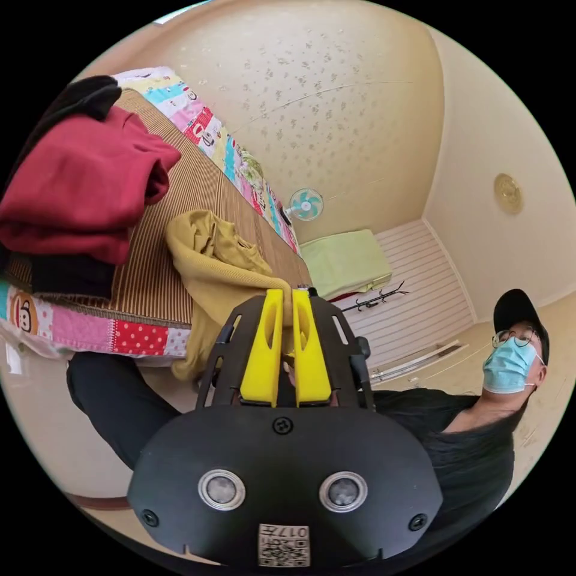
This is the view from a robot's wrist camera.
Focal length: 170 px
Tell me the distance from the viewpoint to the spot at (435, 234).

2.64 metres

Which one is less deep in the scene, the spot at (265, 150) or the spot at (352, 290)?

The spot at (265, 150)

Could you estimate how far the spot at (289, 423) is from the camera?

0.05 metres

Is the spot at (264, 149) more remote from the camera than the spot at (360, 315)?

No

